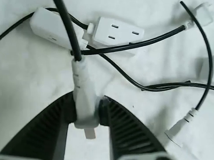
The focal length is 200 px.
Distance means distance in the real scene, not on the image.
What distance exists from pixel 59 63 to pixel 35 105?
50 millimetres

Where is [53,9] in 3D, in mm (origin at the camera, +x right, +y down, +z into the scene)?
(-58, -76, 209)

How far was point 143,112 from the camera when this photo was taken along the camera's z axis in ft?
0.72

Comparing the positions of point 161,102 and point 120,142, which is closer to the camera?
point 120,142

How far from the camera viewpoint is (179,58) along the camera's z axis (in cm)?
22.9

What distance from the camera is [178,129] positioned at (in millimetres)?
205

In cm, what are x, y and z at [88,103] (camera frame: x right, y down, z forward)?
(-1.1, 1.5, 12.3)

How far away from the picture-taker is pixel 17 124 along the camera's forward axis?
0.660 feet

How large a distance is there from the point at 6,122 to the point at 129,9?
17.9 centimetres

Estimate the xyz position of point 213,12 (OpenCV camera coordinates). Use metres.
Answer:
(0.122, -0.078, 0.238)

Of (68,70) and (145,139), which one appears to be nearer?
(145,139)

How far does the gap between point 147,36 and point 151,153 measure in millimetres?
165

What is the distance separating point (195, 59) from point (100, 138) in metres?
0.14

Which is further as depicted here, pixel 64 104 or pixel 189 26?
pixel 189 26

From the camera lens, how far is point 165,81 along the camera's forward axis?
225 mm

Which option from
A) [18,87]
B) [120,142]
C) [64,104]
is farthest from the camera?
[18,87]

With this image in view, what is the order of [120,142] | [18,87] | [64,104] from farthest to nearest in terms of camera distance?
1. [18,87]
2. [64,104]
3. [120,142]

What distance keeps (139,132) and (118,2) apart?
0.552 ft

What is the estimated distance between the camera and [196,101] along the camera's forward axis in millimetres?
229

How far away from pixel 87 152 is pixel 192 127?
115 millimetres

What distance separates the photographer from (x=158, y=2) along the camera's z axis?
0.757ft

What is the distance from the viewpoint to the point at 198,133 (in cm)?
22.7

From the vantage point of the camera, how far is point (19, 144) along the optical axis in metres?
0.08
